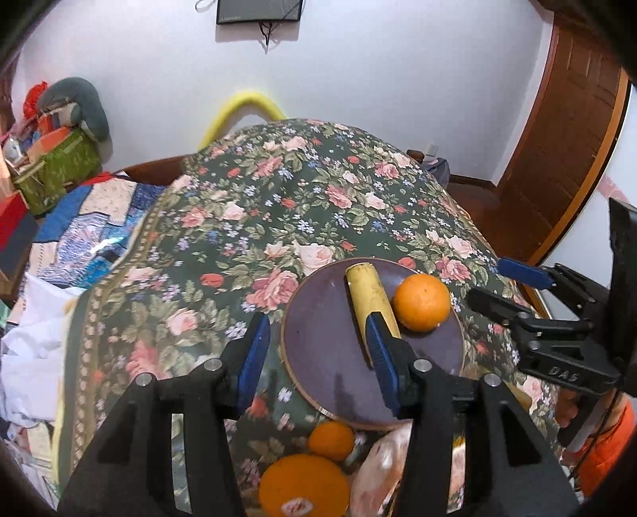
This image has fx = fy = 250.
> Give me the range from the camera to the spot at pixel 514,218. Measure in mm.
Approximately 1577 mm
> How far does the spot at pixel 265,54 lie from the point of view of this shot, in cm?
Approximately 89.7 cm
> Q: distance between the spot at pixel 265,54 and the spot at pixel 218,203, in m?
Approximately 1.058 m
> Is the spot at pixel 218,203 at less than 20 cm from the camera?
No
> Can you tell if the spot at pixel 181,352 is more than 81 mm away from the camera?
Yes
